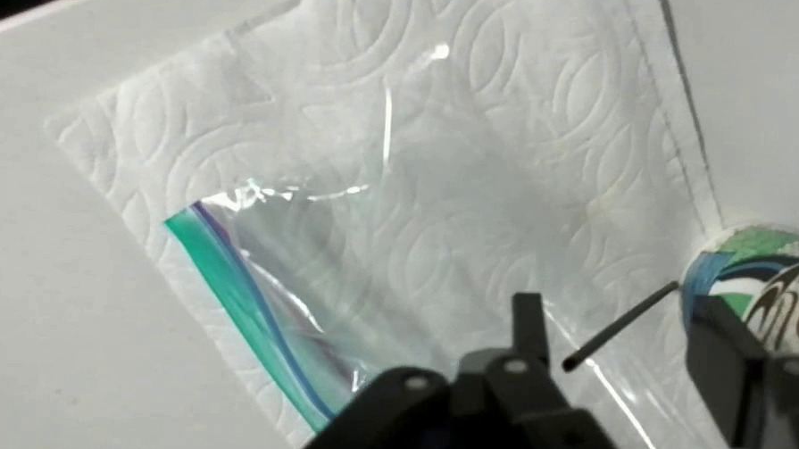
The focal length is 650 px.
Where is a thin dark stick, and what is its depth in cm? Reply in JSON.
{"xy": [582, 354], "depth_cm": 25.7}
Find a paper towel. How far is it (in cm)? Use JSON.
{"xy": [538, 15], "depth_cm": 21.0}
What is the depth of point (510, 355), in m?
0.129
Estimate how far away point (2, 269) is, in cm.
21.1
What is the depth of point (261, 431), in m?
0.248
